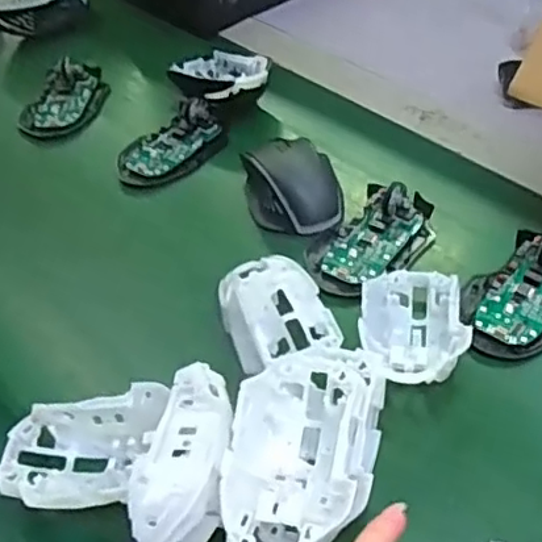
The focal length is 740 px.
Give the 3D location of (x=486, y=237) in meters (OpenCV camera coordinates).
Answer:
(0.164, -0.026, 0.547)

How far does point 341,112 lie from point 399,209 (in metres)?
0.165

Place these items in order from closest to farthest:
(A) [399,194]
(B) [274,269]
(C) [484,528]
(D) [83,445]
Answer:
1. (C) [484,528]
2. (D) [83,445]
3. (B) [274,269]
4. (A) [399,194]

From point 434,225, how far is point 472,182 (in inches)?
2.71

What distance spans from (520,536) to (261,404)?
162 mm

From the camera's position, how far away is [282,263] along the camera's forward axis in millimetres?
508

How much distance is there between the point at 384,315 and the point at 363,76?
0.326 meters

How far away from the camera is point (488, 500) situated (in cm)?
41.5

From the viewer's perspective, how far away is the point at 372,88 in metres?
0.703

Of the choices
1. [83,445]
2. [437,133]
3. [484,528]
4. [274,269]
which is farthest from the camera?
[437,133]

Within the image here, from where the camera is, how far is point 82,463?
45.4cm

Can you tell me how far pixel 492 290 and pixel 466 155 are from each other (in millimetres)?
172

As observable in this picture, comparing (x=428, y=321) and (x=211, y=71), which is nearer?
(x=428, y=321)

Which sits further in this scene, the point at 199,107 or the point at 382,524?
the point at 199,107

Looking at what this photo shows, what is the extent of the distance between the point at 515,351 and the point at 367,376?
116 mm

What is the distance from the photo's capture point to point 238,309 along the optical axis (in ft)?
1.596

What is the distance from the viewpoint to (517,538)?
15.69 inches

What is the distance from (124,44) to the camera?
82.4cm

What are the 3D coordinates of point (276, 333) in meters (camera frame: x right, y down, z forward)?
(0.004, 0.040, 0.471)

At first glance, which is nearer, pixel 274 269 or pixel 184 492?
pixel 184 492

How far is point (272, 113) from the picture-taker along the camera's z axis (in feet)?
2.261

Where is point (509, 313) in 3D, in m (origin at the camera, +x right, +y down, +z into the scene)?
(0.159, 0.028, 0.476)

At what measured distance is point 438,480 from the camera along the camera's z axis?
42.5cm
